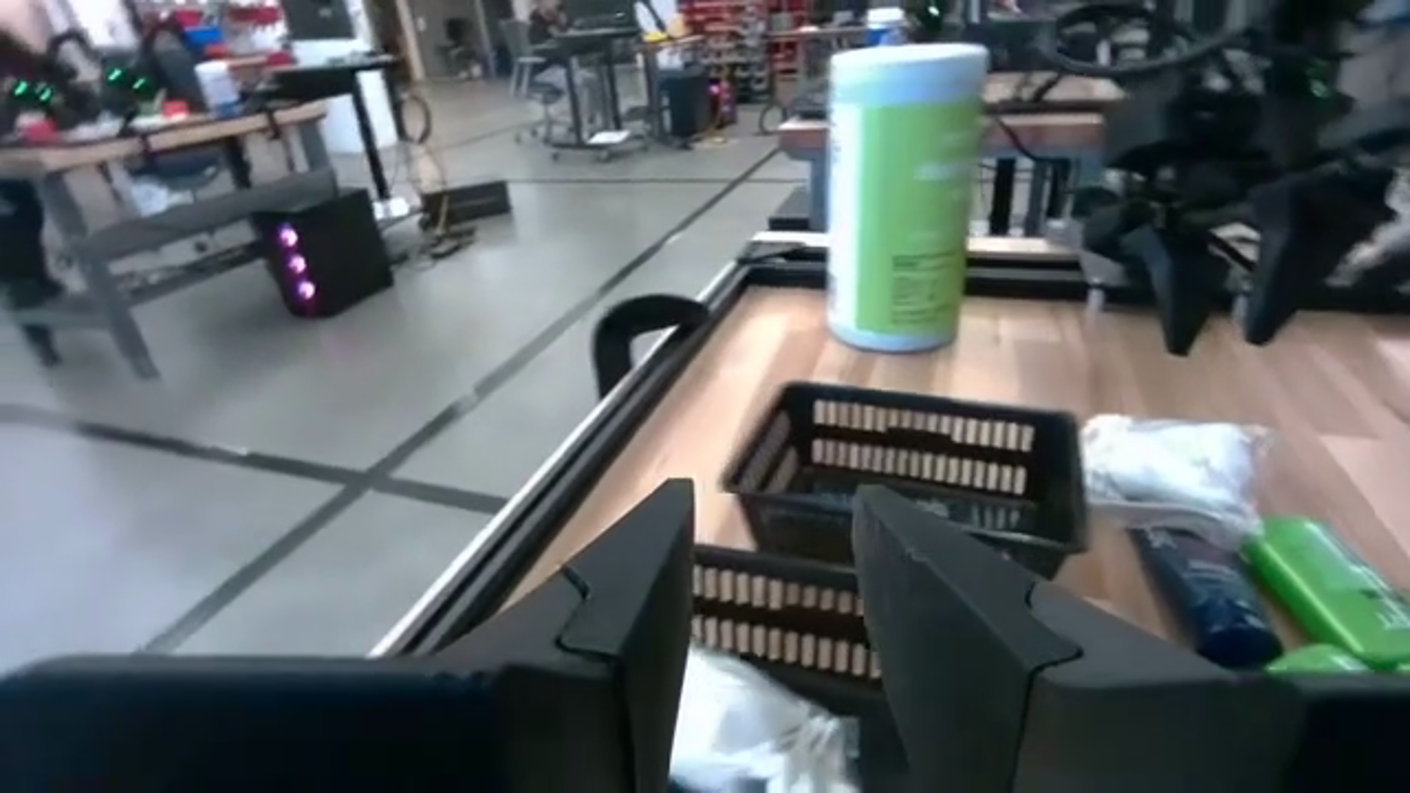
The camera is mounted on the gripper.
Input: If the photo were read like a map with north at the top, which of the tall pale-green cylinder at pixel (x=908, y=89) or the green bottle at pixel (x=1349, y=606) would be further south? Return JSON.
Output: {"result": "the green bottle"}
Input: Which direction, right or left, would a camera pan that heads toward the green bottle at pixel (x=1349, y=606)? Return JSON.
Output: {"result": "right"}
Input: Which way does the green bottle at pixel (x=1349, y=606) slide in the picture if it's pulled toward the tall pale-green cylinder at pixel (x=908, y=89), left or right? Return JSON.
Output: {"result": "left"}
